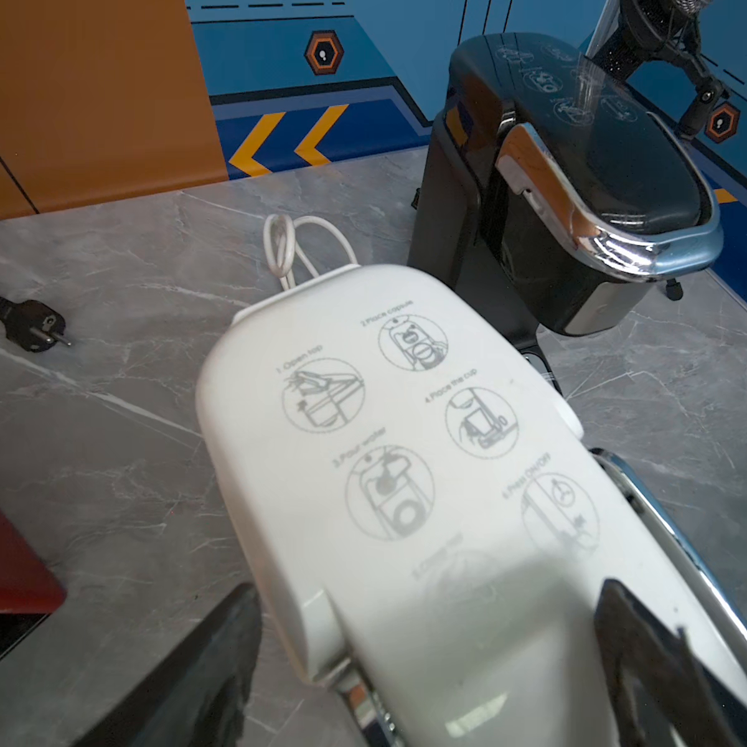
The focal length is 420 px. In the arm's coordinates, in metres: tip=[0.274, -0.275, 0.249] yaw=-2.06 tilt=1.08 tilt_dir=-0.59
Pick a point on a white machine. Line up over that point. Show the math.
White machine: pixel (437, 527)
Spot straight below the gripper: (430, 603)
Error right in the picture ≈ 0.001 m
Error up in the picture ≈ 0.015 m
Picture right, in the arm's axes = (cos(yaw), sin(yaw)) = (cos(-2.06), sin(-2.06)) = (-0.470, -0.883)
Picture up, in the arm's axes = (-sin(yaw), cos(yaw)) = (0.883, -0.470)
Move = error right * picture right + error up * picture up = 0.001 * (-0.470, -0.883) + 0.015 * (0.883, -0.470) = (0.013, -0.008) m
Target = tip + move = (0.274, -0.275) + (0.013, -0.008) = (0.287, -0.283) m
Distance to move = sqrt(0.013^2 + (-0.008)^2) = 0.015 m
Already lined up (within 0.02 m)? 0.015 < 0.02, so yes
